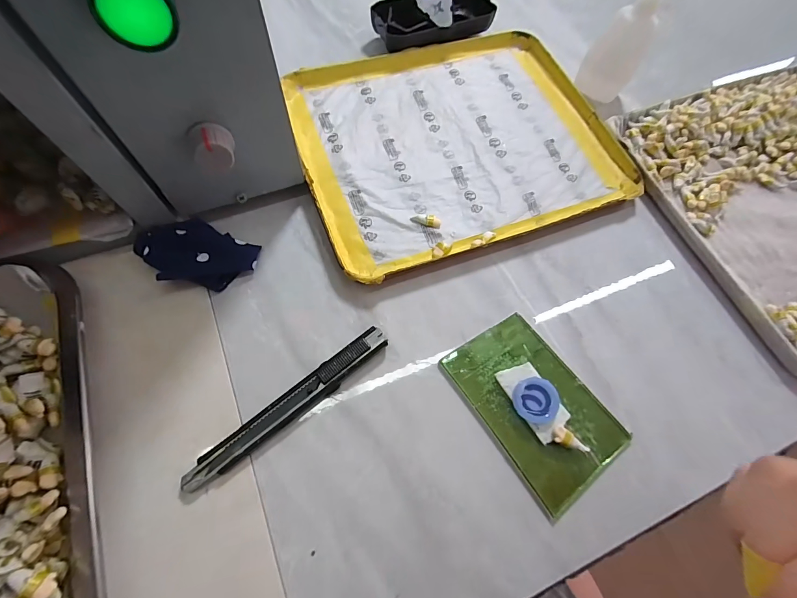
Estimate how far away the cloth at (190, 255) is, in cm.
24.4
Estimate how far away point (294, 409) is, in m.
0.210
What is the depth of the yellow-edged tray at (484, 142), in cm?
29.6
